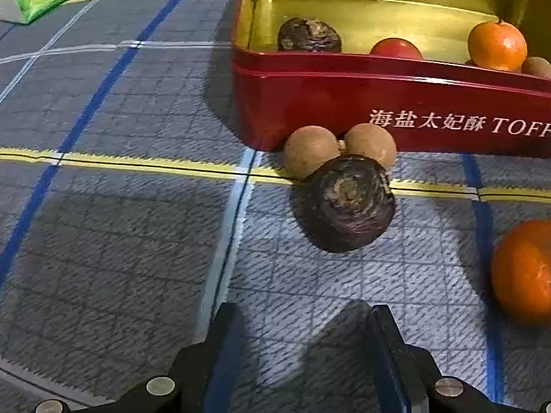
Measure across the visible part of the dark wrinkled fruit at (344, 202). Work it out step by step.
Real size ≈ 3.4 cm
Edges: (321, 166), (371, 242)
Apparent size = √((371 - 321)² + (242 - 166)²) = 91 px
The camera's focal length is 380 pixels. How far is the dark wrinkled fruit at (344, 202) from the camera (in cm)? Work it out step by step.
Depth = focal length · real size / apparent size = 380 · 3.4 / 91 = 14.2 cm
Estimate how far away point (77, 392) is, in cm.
11.0
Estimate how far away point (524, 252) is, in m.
0.117
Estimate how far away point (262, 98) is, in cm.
15.0
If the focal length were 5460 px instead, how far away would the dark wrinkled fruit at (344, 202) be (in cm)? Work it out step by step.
Depth = focal length · real size / apparent size = 5460 · 3.4 / 91 = 204.0 cm
